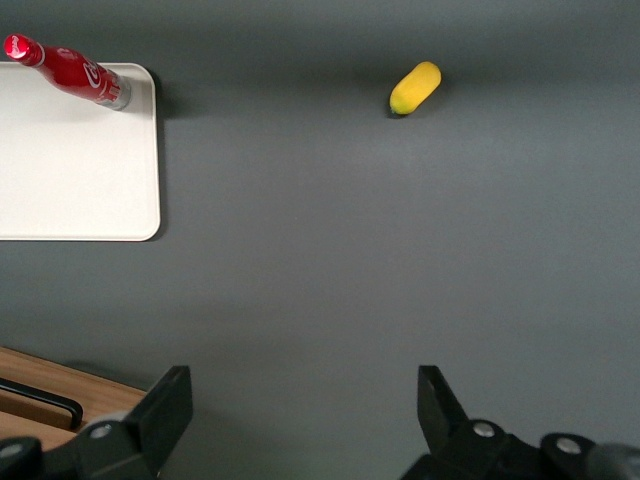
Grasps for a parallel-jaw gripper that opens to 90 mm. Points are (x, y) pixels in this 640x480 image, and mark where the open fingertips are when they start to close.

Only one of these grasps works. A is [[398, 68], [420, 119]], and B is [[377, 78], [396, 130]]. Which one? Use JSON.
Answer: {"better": "A", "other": "slips"}

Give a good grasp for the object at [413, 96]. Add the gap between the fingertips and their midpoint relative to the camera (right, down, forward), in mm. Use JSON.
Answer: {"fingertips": [[398, 75], [427, 105]], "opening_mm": 61, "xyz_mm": [130, -220, 564]}

